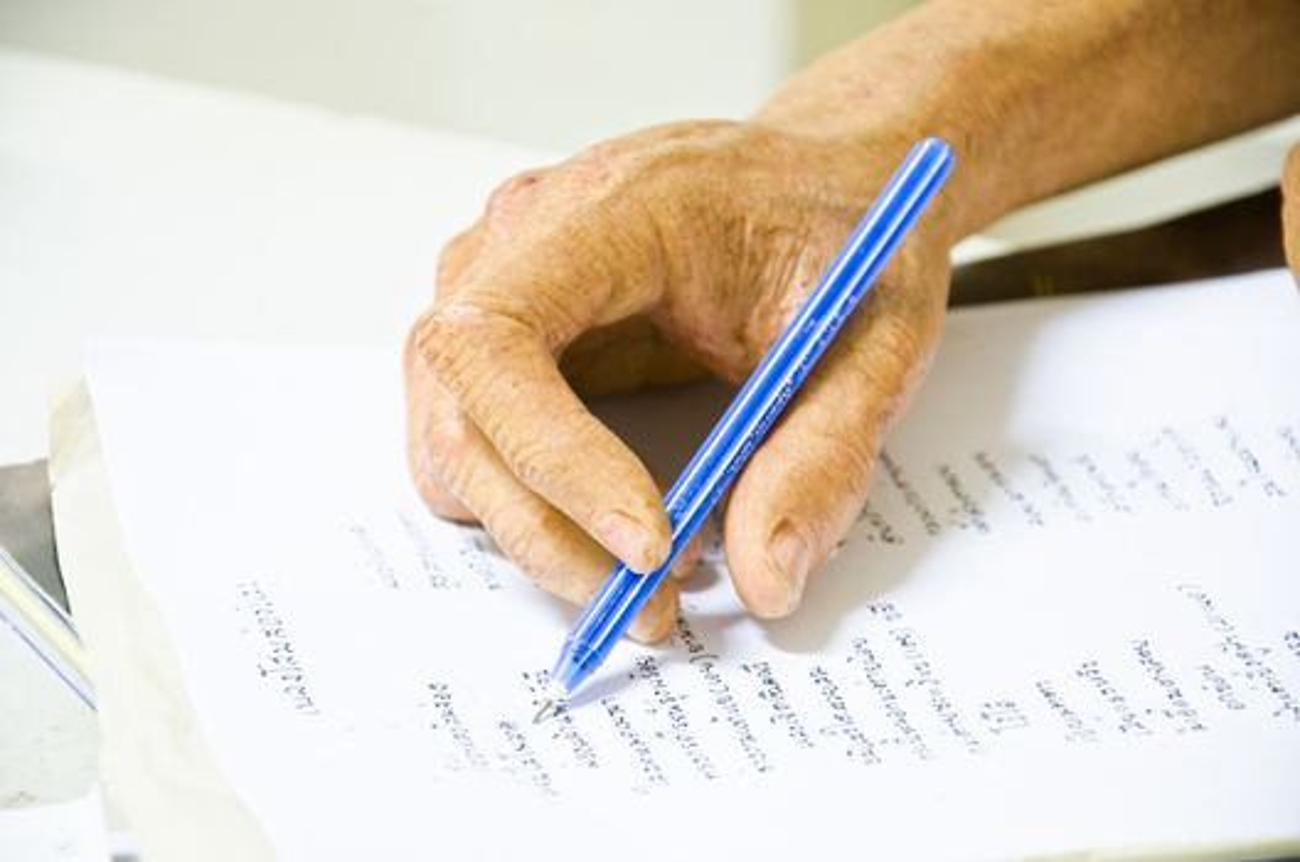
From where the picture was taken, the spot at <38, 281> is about 0.657 meters away.
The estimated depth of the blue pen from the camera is 0.523 meters.
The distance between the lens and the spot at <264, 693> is 0.484 meters.
